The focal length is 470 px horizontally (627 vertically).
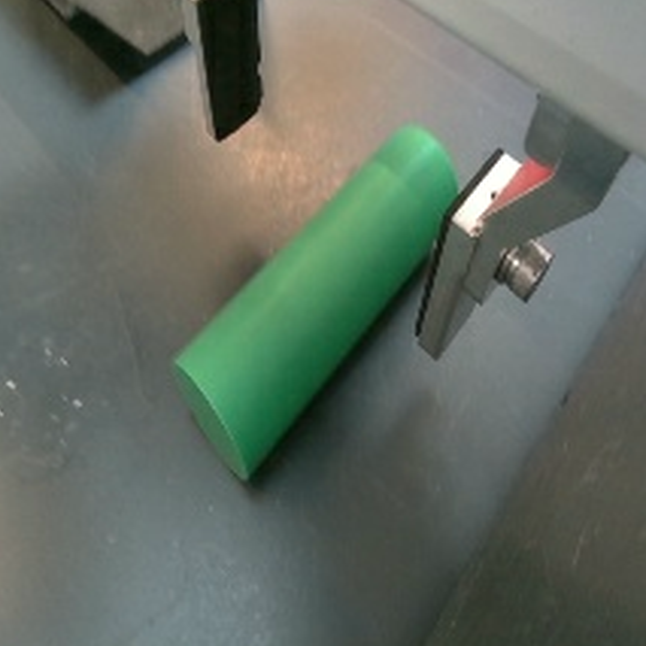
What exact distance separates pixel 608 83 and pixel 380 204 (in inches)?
3.48

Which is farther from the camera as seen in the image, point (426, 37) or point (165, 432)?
point (426, 37)

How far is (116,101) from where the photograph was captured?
0.692 ft

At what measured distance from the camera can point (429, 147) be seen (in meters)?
0.158

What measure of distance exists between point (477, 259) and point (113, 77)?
19.0cm

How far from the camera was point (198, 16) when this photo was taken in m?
0.140

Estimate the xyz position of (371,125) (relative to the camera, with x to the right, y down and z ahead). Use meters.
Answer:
(0.022, -0.066, 0.209)

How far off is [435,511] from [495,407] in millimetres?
34

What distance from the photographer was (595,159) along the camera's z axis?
8.5cm

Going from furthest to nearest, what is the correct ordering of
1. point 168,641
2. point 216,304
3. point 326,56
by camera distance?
point 326,56
point 216,304
point 168,641

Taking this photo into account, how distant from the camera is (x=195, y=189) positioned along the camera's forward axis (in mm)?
190

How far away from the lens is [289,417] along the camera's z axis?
133 mm

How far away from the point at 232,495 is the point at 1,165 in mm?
151

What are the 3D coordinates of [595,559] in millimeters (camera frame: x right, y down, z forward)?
(60, 39, 108)

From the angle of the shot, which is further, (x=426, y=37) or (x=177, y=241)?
(x=426, y=37)

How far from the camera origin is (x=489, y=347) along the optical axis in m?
0.164

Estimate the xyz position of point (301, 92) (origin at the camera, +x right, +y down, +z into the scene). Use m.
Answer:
(-0.010, -0.081, 0.217)

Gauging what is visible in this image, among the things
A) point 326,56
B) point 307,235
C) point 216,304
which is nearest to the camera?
point 307,235

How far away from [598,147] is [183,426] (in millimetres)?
122

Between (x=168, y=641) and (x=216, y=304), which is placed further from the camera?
(x=216, y=304)

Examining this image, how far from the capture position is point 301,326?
0.130m

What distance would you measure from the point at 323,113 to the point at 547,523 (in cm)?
15.2

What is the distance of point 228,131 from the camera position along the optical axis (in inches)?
6.51
